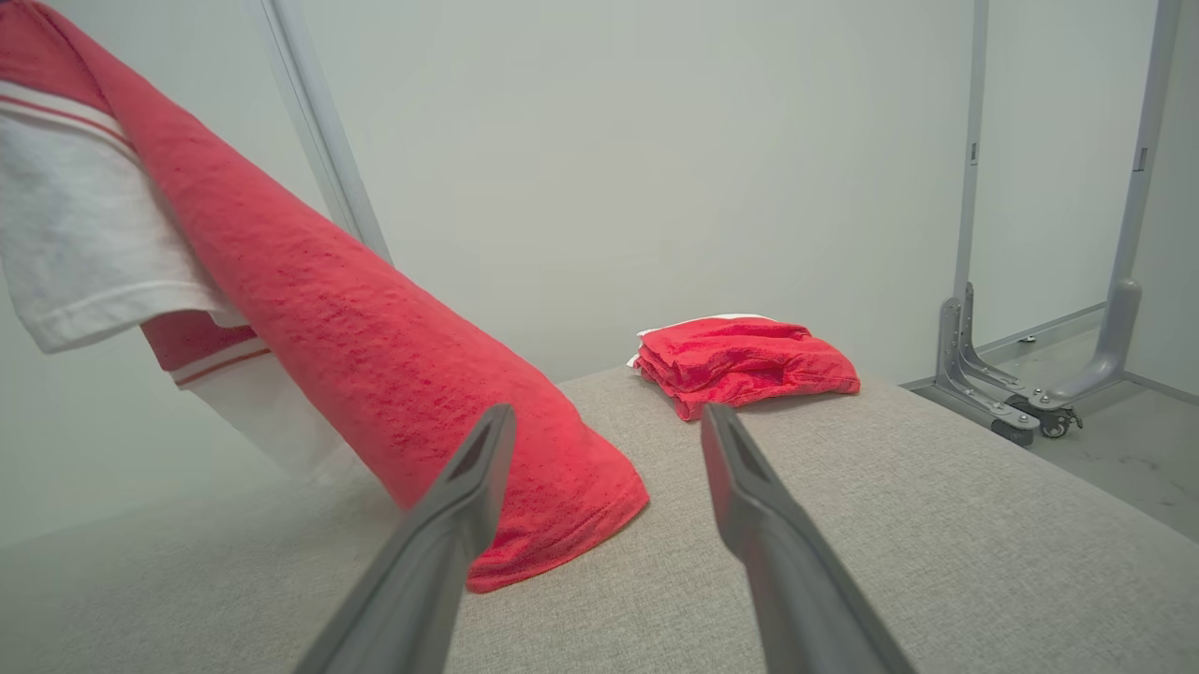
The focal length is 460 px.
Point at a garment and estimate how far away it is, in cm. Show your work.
Location: (734, 358)
Endpoints: (644, 378), (832, 346)
Size in the image = √((832 - 644)² + (378 - 346)²) = 191 px
Actual size ≈ 16.7 cm
Distance from the camera = focal length × actual size / size in the image = 460 × 16.7 / 191 = 40.2 cm
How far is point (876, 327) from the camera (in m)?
0.857
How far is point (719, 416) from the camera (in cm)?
9.8
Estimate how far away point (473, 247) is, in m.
0.725
